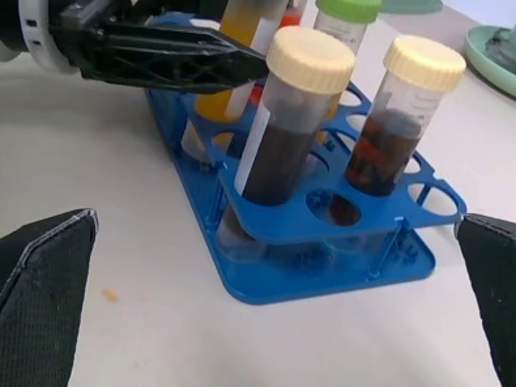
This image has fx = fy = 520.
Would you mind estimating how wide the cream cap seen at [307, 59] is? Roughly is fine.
3 cm
